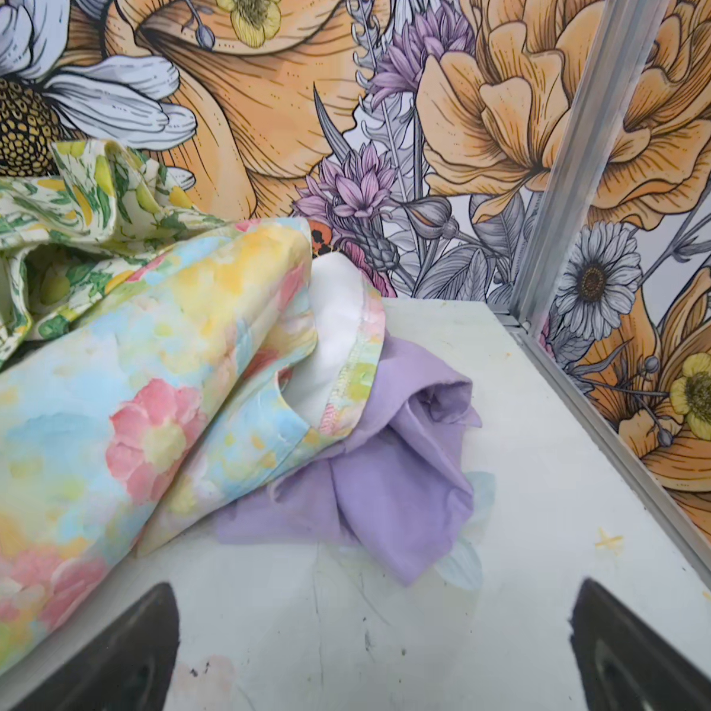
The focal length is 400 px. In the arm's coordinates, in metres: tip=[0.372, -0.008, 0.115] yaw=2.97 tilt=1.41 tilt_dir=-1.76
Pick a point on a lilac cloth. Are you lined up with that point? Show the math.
Lilac cloth: pixel (389, 493)
Where the gripper would land if it went straight down: below the picture
Offset right in the picture ≈ 0.016 m
Offset up in the picture ≈ 0.080 m
Picture right, in the arm's axes = (cos(yaw), sin(yaw)) = (cos(2.97), sin(2.97)) = (-0.985, 0.171)
Picture up, in the arm's axes = (-sin(yaw), cos(yaw)) = (-0.171, -0.985)
Move = offset right × picture right + offset up × picture up = 0.016 × (-0.985, 0.171) + 0.080 × (-0.171, -0.985) = (-0.029, -0.076) m
New position = tip + move = (0.372, -0.008) + (-0.029, -0.076) = (0.343, -0.084) m
Length of the move = √((-0.029)² + (-0.076)²) = 0.081 m
Lined up (within 0.02 m)? 0.081 ≥ 0.02, so no
